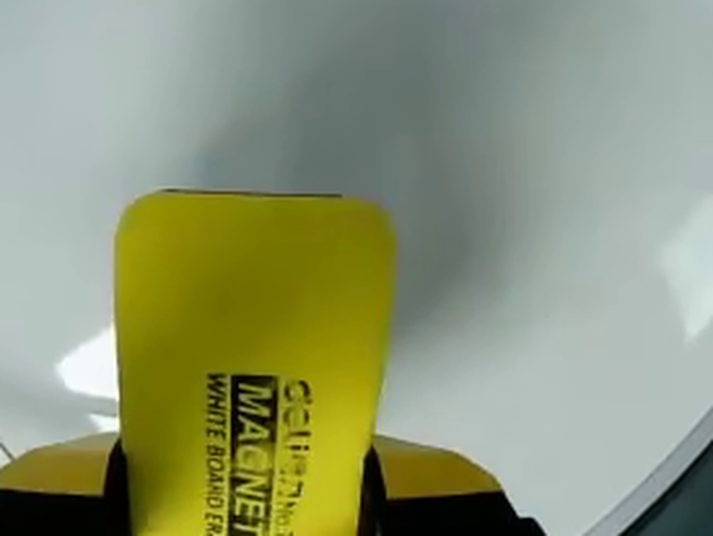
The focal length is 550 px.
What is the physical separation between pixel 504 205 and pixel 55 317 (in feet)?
0.46

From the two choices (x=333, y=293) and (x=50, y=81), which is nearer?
(x=333, y=293)

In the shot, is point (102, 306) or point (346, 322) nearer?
point (346, 322)

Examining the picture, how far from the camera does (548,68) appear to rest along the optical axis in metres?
0.16

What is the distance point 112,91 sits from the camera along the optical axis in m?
0.14

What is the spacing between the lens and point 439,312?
0.17 meters

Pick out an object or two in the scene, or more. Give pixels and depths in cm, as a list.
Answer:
- eraser (255,402): 8.8 cm

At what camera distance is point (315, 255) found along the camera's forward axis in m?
0.09

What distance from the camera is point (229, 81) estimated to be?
0.14m

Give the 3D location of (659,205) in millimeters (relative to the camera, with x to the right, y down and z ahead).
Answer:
(113, -19, 179)

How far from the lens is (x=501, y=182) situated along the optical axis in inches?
6.44

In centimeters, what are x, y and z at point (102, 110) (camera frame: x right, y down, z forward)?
(-7.0, -4.4, 13.6)

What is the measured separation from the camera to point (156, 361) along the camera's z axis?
0.278ft

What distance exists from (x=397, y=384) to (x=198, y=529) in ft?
0.28

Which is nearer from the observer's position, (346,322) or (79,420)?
(346,322)

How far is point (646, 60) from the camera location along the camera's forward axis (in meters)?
0.17

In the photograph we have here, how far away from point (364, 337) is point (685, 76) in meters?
0.17

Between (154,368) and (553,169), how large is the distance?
136 millimetres
